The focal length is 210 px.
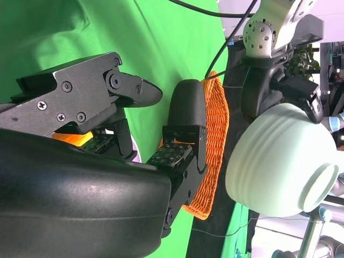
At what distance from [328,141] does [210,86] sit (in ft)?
0.722

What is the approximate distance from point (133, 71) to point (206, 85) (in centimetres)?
15.8

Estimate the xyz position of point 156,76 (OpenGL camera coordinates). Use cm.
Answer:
(-3.4, 9.7, -38.9)

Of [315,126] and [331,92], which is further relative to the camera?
[331,92]

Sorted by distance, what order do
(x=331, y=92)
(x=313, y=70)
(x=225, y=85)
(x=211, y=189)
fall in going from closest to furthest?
(x=211, y=189), (x=225, y=85), (x=313, y=70), (x=331, y=92)

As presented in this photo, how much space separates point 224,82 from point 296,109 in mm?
860

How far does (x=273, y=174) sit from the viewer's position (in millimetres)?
276

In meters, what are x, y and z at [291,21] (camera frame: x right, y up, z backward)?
(0.142, 0.131, -0.252)

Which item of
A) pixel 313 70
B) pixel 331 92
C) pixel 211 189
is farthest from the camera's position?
pixel 331 92

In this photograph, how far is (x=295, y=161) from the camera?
0.270 metres

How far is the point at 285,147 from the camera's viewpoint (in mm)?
274

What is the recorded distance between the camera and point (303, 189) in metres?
0.280

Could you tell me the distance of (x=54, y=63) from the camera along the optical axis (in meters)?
0.214

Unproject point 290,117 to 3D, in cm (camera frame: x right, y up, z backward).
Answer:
(16.2, 1.5, -29.3)

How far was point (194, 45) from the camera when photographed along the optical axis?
542mm

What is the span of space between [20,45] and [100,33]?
101 millimetres

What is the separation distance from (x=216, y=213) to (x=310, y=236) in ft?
2.462

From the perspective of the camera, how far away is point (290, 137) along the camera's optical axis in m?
0.277

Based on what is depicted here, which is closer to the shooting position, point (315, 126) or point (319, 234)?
point (315, 126)

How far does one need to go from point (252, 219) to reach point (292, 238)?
2.686 ft

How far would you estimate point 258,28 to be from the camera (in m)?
0.268

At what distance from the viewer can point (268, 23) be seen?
0.260 metres

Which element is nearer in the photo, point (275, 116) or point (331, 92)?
point (275, 116)
